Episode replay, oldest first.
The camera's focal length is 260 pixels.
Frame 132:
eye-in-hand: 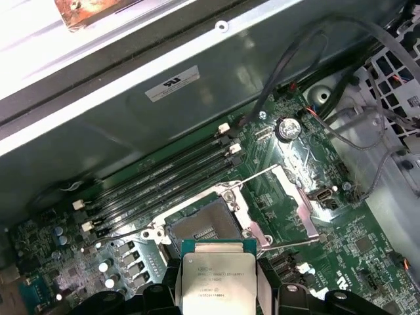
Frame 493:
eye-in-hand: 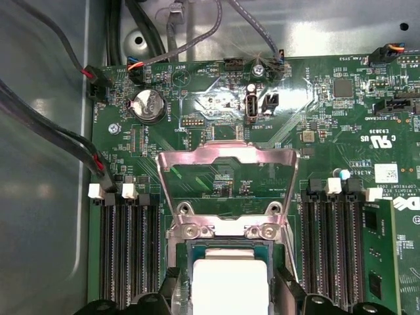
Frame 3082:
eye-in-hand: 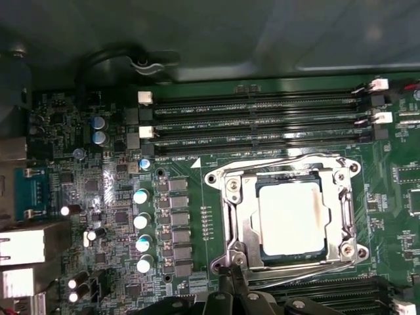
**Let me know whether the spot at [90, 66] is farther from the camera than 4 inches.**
Yep.

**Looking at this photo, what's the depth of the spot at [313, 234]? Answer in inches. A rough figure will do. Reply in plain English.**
The spot at [313, 234] sits about 6 inches away.

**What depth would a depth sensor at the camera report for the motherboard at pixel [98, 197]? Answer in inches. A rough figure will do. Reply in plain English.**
Somewhere near 6 inches.

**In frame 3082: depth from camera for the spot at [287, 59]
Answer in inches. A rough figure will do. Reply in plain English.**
Roughly 6 inches.

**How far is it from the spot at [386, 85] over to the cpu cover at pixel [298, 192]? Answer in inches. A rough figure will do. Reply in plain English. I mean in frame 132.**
About 6 inches.

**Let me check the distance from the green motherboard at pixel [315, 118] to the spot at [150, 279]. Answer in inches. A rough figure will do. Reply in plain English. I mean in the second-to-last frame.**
Estimated: 6 inches.

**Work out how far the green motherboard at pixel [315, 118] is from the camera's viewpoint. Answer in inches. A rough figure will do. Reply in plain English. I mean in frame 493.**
Estimated at 6 inches.

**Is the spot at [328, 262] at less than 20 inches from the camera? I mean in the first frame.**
Yep.

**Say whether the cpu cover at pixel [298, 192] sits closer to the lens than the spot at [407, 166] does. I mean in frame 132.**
Yep.

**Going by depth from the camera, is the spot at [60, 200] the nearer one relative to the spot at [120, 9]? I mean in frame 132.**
Yep.

